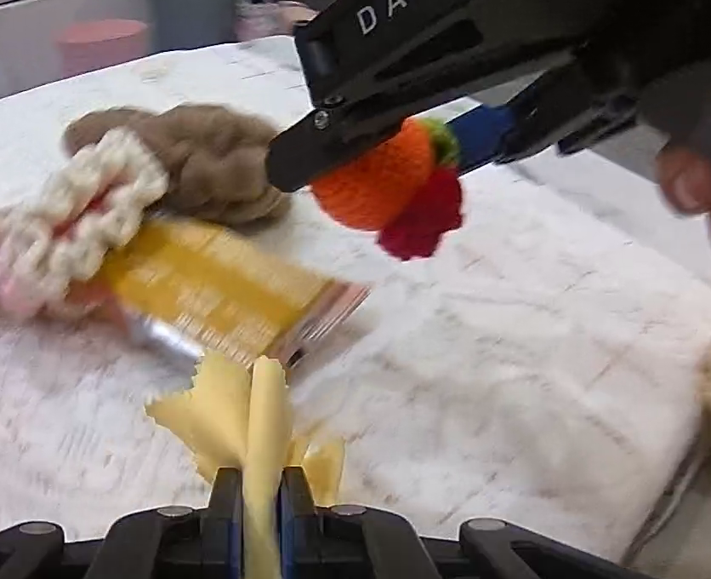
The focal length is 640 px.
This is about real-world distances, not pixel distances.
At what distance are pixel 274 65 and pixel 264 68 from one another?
1.3 cm

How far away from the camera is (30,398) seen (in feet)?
0.76

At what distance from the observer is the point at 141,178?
250 mm

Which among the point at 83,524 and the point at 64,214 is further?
the point at 64,214

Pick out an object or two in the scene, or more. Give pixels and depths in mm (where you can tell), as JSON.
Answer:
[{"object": "brown plush scrunchie", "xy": [207, 156], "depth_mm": 279}, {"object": "cream crocheted scrunchie", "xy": [88, 215], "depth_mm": 236}, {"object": "yellow cloth", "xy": [249, 437]}, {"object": "yellow snack packet", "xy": [232, 292], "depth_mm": 246}]

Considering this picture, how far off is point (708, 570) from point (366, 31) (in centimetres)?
25.0

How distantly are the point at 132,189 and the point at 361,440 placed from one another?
13.5 cm

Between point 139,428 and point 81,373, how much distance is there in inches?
1.65

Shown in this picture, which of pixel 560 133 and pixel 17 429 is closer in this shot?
pixel 560 133

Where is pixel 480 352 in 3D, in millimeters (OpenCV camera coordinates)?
(57, 28, 283)

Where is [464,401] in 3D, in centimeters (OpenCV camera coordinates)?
(4.6, 4.5, 25.7)

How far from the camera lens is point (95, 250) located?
230 mm

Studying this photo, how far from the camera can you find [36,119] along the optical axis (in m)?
0.46

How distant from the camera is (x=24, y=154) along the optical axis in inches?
16.09

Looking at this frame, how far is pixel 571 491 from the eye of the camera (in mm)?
225

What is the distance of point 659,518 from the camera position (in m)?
0.26

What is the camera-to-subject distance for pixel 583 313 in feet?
1.04

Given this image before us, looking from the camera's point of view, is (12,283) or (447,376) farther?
(447,376)
